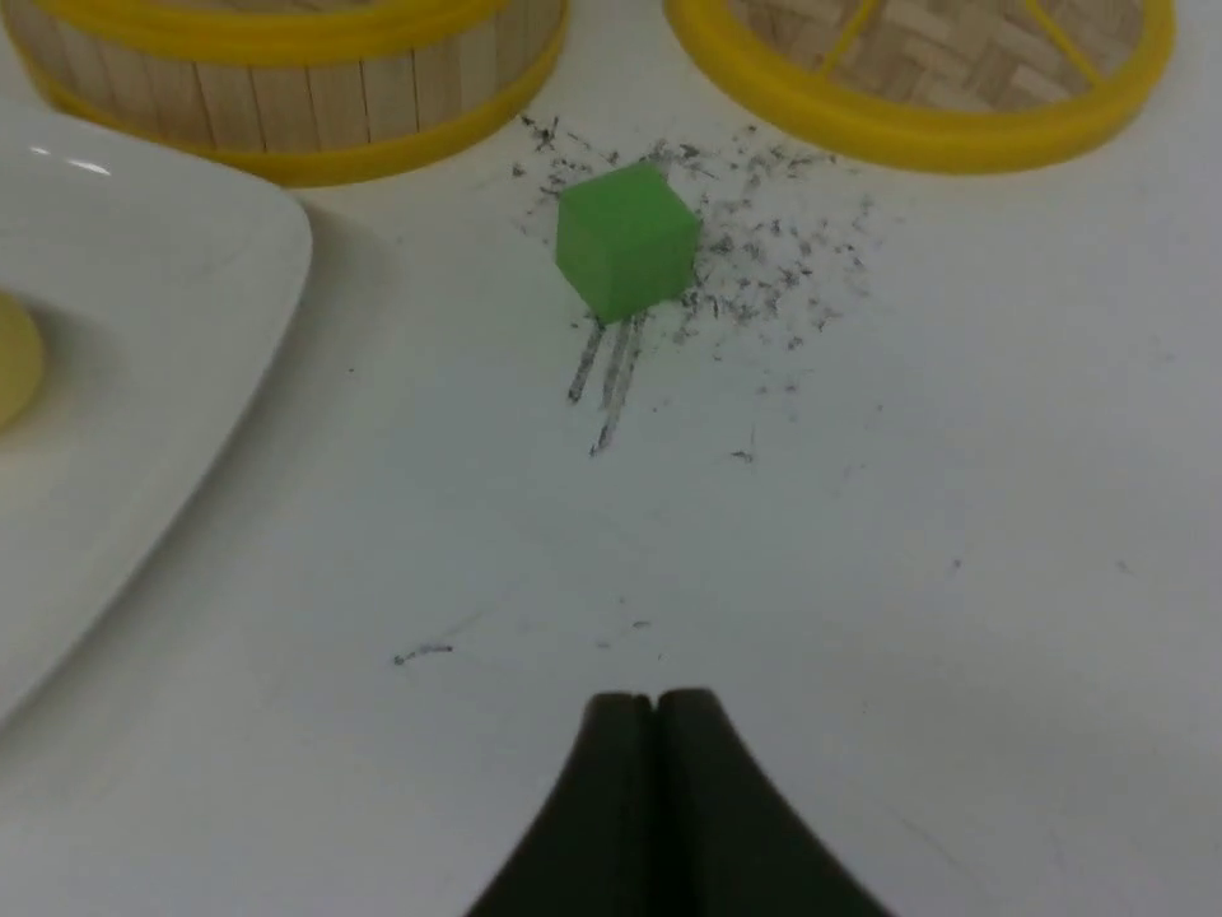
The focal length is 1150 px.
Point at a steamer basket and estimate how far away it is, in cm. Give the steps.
Location: (315, 91)
Endpoints: (41, 92), (535, 92)
Span in the image = 535 − 41 = 494 px
Real span ≈ 17.8 cm
Depth = focal length × real span ÷ span in the image = 1150 × 17.8 ÷ 494 = 41.4 cm
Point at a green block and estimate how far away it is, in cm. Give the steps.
Location: (625, 224)
Endpoints: (560, 268), (692, 213)
Span in the image = √((692 − 560)² + (268 − 213)²) = 143 px
Real span ≈ 5.0 cm
Depth = focal length × real span ÷ span in the image = 1150 × 5.0 ÷ 143 = 40.2 cm
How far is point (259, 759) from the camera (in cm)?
30.5
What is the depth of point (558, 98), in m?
0.463
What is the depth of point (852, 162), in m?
0.456
